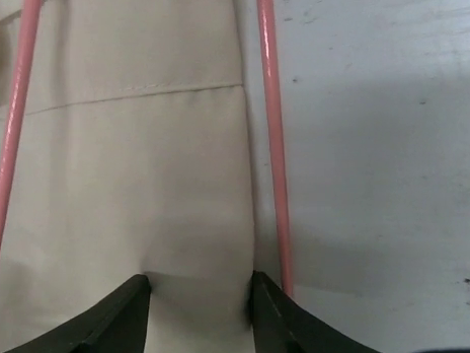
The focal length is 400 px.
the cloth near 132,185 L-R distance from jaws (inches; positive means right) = -0.9
